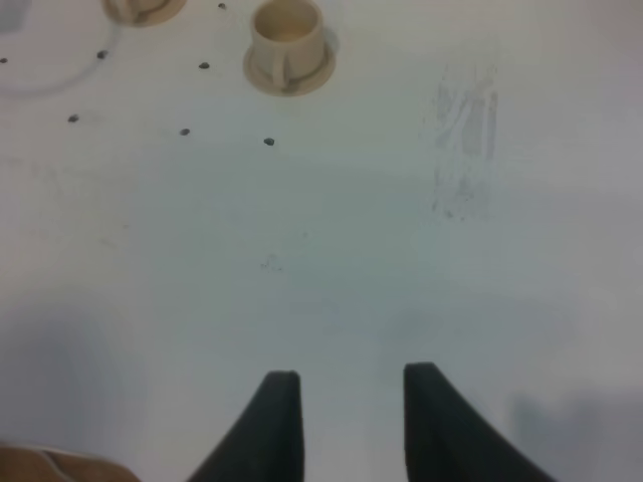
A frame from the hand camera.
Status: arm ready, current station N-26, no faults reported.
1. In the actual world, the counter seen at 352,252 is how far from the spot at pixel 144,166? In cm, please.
16.3 cm
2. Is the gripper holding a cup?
No, it isn't.
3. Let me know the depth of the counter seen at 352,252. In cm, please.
38.7 cm
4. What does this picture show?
It shows a mostly empty pale surface with a tan cup on a saucer near the top and two dark gripper fingers at the bottom.
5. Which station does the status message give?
N-26
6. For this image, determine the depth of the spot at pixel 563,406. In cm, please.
33.2 cm
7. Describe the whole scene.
A pale, scuffed surface fills most of the view, with a few small dark spots toward the upper left. A tan cup sits on a matching saucer near the top, and part of a similar set is cut off at the top edge. Two dark gripper fingers reach in from the bottom, and part of a brown object shows in the lower left corner.
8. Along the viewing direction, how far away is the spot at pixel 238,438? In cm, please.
9.0 cm
